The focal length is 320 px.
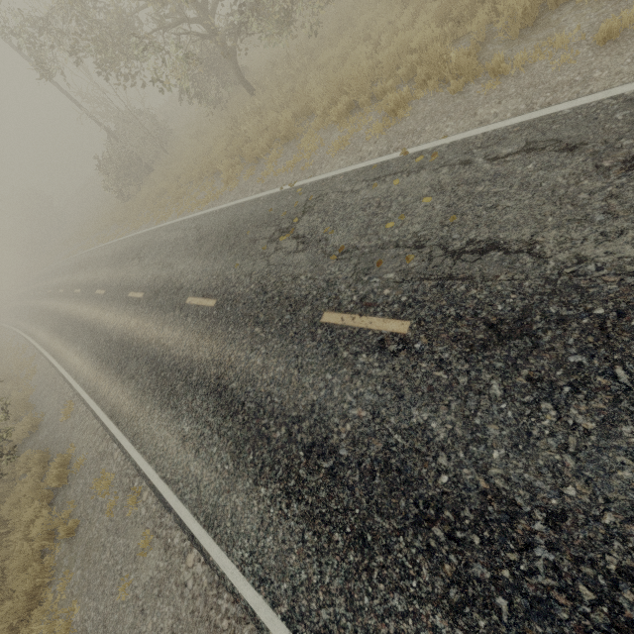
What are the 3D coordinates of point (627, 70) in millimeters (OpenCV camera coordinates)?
(4102, -3252, 4188)

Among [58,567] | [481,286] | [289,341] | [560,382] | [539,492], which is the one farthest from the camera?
[58,567]

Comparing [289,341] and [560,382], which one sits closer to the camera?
[560,382]

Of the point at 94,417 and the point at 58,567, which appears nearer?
the point at 58,567

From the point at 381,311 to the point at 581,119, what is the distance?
3.54 metres

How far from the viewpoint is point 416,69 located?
7.43 metres

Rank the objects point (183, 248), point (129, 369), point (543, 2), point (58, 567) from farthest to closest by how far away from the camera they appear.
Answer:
1. point (183, 248)
2. point (129, 369)
3. point (58, 567)
4. point (543, 2)

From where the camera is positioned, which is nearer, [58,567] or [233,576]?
[233,576]

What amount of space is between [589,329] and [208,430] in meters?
5.46

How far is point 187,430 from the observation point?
5.93m

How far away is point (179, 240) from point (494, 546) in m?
11.9

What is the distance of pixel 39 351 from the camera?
1773 cm

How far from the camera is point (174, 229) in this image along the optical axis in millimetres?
12672

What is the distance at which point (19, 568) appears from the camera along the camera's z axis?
7047 millimetres

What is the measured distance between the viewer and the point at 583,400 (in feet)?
8.84

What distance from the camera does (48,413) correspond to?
472 inches

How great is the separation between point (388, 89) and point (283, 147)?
389 cm

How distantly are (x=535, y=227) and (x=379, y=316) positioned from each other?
2088mm

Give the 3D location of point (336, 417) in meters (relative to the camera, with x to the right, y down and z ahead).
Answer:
(0.25, 1.29, 4.08)

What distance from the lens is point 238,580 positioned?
3969 millimetres

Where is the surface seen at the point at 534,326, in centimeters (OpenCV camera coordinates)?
(219, 9, 319)

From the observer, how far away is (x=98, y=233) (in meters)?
25.9

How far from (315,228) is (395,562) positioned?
547 centimetres
